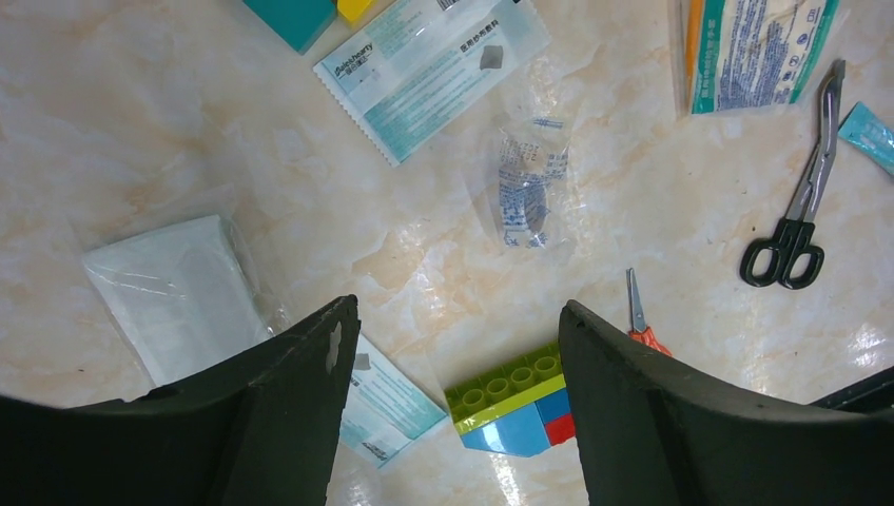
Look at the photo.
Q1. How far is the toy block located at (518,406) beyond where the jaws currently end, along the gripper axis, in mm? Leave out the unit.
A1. 20

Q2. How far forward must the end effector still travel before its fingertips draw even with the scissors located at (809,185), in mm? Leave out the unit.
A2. 141

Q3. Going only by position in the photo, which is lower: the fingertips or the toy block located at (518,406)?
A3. The toy block located at (518,406).

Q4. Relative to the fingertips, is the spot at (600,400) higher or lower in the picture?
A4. Lower.

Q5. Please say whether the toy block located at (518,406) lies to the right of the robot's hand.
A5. Yes.

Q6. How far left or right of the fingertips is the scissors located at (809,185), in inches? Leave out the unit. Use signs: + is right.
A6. 9.1

